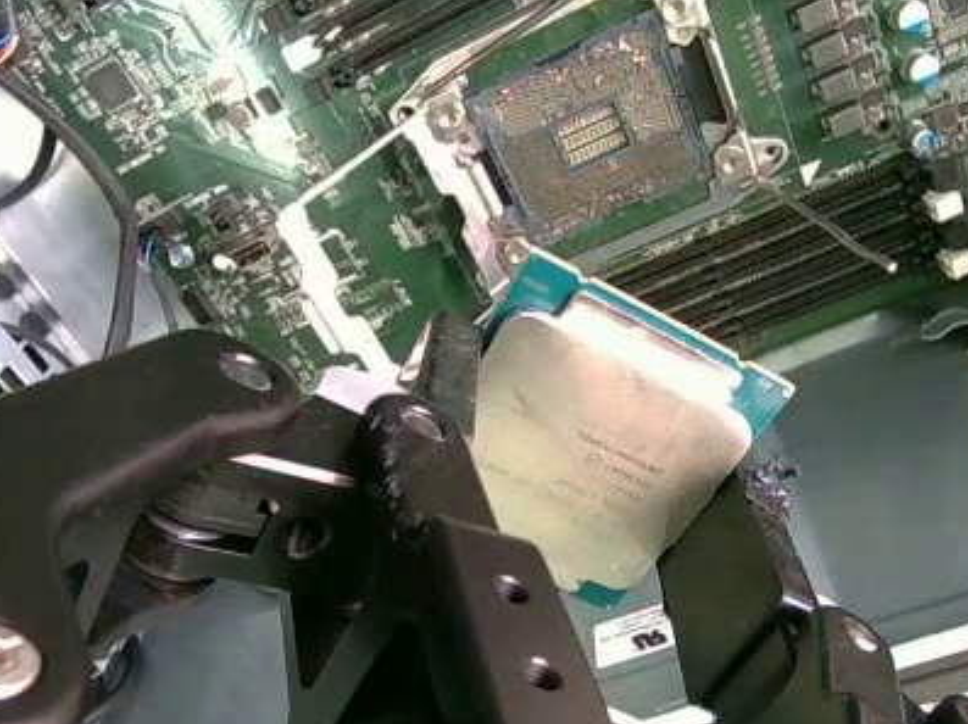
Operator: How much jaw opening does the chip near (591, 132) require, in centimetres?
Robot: approximately 5.8 centimetres
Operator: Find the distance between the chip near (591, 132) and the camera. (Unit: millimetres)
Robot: approximately 283 millimetres
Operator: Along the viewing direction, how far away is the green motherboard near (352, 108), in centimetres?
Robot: approximately 28.3 centimetres
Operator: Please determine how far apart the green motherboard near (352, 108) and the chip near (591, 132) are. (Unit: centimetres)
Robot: approximately 7.1 centimetres
